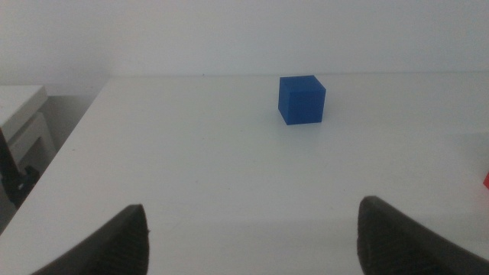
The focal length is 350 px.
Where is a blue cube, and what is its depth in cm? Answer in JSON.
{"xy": [301, 99], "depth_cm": 46.2}
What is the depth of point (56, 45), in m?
0.59
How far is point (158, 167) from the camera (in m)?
0.40
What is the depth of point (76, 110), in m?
0.66
